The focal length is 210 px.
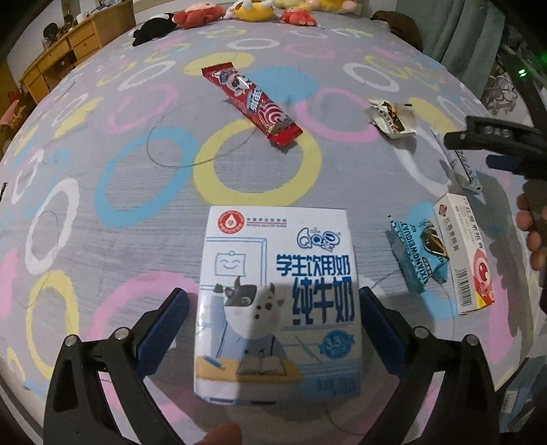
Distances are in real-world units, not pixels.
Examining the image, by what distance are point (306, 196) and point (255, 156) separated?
5.2 centimetres

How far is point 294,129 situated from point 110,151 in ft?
0.612

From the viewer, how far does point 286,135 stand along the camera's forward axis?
163mm

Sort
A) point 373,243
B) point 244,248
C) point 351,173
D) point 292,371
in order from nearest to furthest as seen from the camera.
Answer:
1. point 292,371
2. point 244,248
3. point 373,243
4. point 351,173

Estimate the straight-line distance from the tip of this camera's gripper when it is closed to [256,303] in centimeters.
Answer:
5.8

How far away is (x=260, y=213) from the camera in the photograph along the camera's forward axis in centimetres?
8.9

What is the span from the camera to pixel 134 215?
13.0 cm

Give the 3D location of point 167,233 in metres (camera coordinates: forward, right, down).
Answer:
(0.126, -0.068, 0.003)

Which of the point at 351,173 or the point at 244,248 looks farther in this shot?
the point at 351,173

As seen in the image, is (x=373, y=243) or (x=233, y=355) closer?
(x=233, y=355)

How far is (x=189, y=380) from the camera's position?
8.9 cm

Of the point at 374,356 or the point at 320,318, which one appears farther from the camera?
the point at 374,356

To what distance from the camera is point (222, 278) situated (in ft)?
0.251

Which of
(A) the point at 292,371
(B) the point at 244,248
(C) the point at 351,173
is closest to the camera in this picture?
(A) the point at 292,371

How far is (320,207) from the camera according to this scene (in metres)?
0.140

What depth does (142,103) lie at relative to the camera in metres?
0.194

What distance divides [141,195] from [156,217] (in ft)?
0.090

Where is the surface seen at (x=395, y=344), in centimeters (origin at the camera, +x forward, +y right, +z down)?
(6.2, 4.8, 4.4)

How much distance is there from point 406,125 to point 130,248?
0.940 feet

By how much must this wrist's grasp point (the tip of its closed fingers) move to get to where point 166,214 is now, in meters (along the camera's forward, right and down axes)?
(0.001, -0.072, -0.045)

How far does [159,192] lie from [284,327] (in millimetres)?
128

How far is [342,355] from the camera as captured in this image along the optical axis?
6.5cm

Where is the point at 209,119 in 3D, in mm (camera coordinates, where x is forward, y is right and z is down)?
(175, -60, -105)

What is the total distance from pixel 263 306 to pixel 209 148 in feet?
0.446

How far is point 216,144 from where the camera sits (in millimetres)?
160

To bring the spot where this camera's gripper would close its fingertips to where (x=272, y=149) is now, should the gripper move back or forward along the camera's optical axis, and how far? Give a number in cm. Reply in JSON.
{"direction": "forward", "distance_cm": 3.1}

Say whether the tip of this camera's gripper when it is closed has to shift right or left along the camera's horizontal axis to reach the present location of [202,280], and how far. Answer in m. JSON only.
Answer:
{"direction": "left", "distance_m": 0.026}
